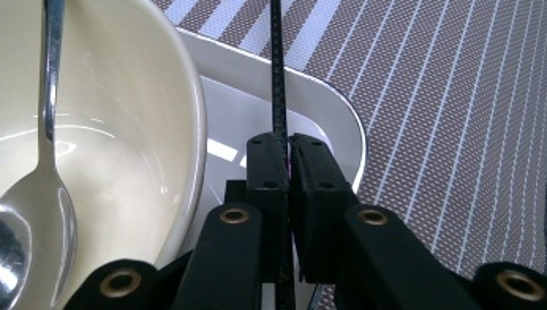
need distance the point at 520,307 to the point at 261,67
Give it in centimetres.
=> 11.9
camera to the point at 457,146 distance pls
Give it in centimetres.
=> 15.5
Is the point at 239,78 more than 40 cm from where the picture was taken? Answer yes or no.
=> No
Is the point at 520,307 further away from the camera than the point at 261,67? Answer yes or no.
=> No
Please report the distance between the lens and the point at 158,239. Give it in centimetres.
=> 12.4
How far from the camera would you say the point at 114,125 is (centimetres)?
=> 12.9
What's the distance to the point at 351,128 from the camera position (centimetres)?
=> 13.5
